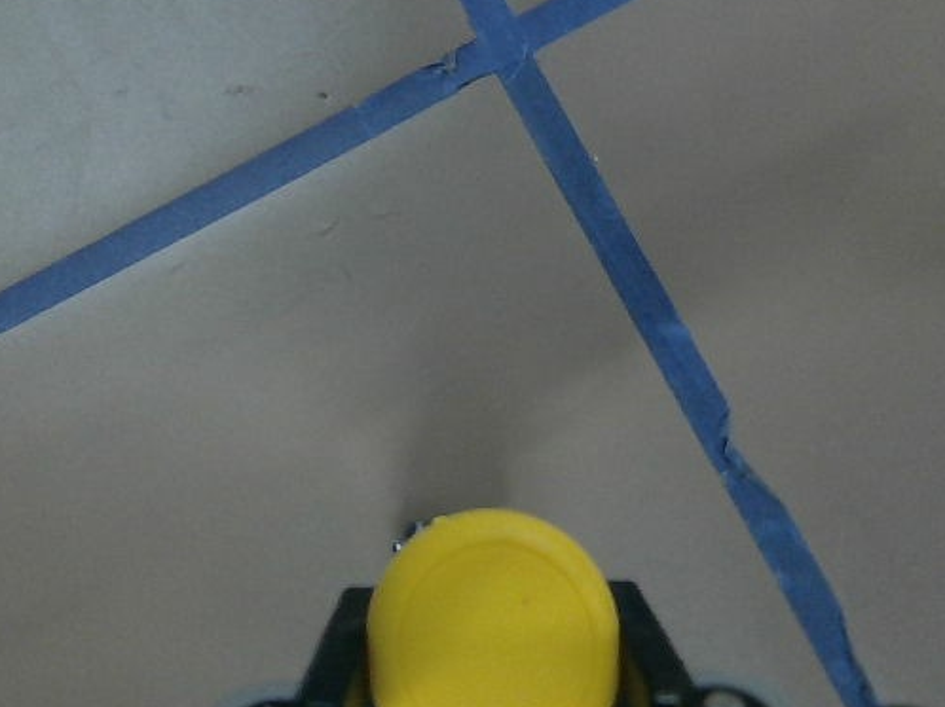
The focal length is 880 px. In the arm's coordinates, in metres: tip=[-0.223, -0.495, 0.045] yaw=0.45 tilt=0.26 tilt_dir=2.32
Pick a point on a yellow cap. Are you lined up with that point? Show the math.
Yellow cap: pixel (494, 615)
Going straight down, the gripper lands at: (484, 637)
Error right in the image ≈ 0.002 m
Error up in the image ≈ 0.008 m
Image right, in the arm's axes = (cos(yaw), sin(yaw)) = (cos(0.45), sin(0.45)) = (0.900, 0.435)
Image up, in the arm's axes = (-sin(yaw), cos(yaw)) = (-0.435, 0.900)
Move = error right × image right + error up × image up = 0.002 × (0.900, 0.435) + 0.008 × (-0.435, 0.900) = (-0.002, 0.008) m
Target = tip + move = (-0.223, -0.495) + (-0.002, 0.008) = (-0.225, -0.487) m
Distance to move = √((-0.002)² + 0.008²) = 0.008 m
Lined up (within 0.02 m)? 0.008 < 0.02, so yes
